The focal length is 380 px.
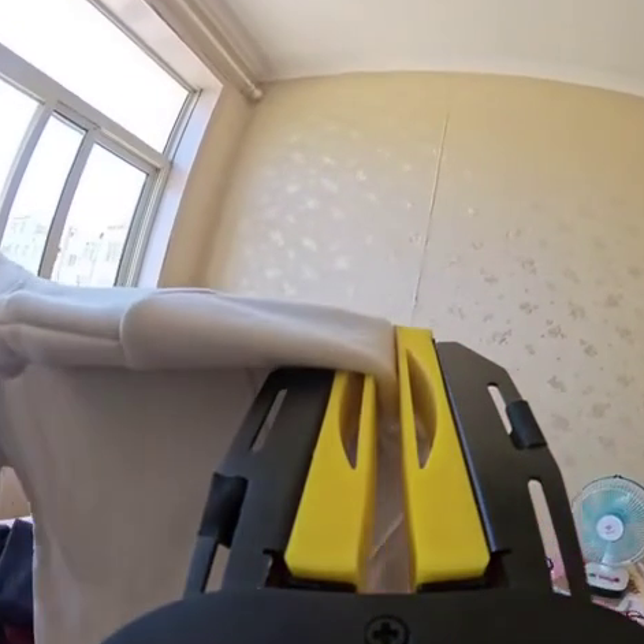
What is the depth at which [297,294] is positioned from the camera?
1850mm

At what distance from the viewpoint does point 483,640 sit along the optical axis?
38 millimetres

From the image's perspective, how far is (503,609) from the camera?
4.1cm

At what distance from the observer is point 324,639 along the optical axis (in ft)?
0.14

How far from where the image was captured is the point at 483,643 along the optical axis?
3.8cm

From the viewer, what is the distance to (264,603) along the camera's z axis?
0.05 m

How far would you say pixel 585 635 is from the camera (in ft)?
0.11
